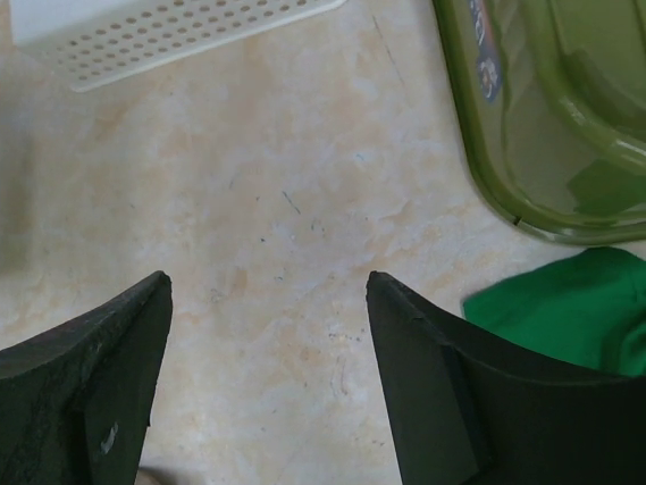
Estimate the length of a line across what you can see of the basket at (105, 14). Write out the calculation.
True span: about 24.6 cm
Edges: (13, 17), (304, 17)
Apparent span = 304 - 13 = 291 px
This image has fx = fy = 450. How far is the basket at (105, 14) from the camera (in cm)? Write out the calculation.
Depth = focal length * true span / apparent span = 450 * 24.6 / 291 = 38.0 cm
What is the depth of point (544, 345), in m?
0.29
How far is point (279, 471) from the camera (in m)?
0.34
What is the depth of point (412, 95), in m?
0.35
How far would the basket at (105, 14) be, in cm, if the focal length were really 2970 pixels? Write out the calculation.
Depth = focal length * true span / apparent span = 2970 * 24.6 / 291 = 251.1 cm
